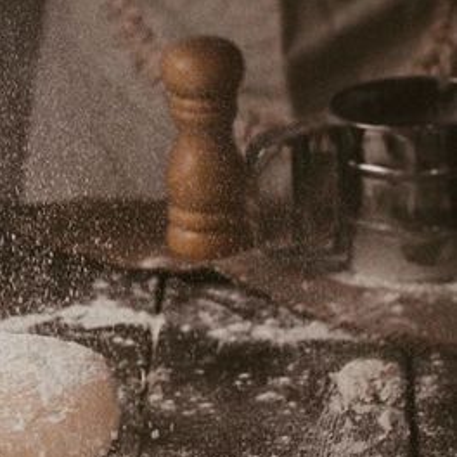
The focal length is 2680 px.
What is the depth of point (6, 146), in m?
2.096
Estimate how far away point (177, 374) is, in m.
1.484
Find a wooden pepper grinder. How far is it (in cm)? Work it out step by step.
Pixel: (205, 149)
Edge pixels: (203, 37), (206, 258)
Apparent size = √((206 − 203)² + (258 − 37)²) = 221 px
True size ≈ 13.6 cm
Depth = focal length × true size / apparent size = 2680 × 13.6 / 221 = 164.9 cm
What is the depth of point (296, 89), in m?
1.914
